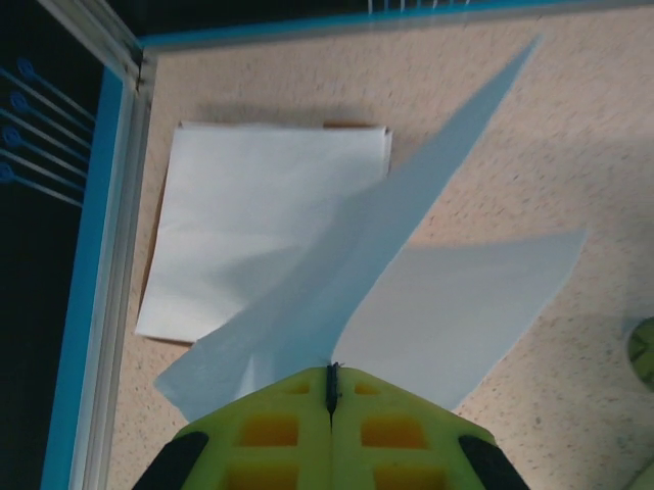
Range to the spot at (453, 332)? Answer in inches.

14.1 in

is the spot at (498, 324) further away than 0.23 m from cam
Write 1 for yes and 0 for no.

1

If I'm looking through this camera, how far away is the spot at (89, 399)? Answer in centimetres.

40.2 cm

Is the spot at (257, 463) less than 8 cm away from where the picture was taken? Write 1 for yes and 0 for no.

1

